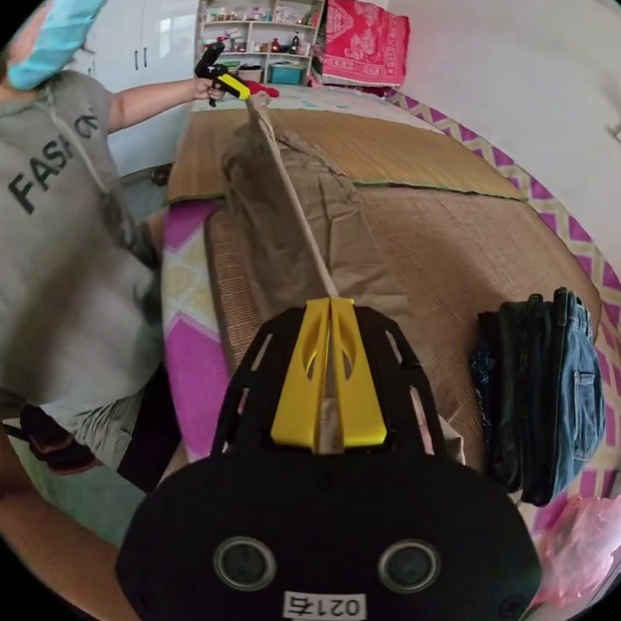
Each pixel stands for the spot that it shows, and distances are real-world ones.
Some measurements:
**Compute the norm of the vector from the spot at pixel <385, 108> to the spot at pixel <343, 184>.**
175.9 cm or so.

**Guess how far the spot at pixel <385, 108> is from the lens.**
Close to 156.2 cm.

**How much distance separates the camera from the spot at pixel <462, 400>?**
Around 40.8 cm.

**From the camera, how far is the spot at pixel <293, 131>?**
The spot at pixel <293, 131> sits about 90.9 cm away.

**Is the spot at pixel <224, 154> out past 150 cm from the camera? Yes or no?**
No

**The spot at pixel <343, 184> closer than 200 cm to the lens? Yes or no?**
Yes

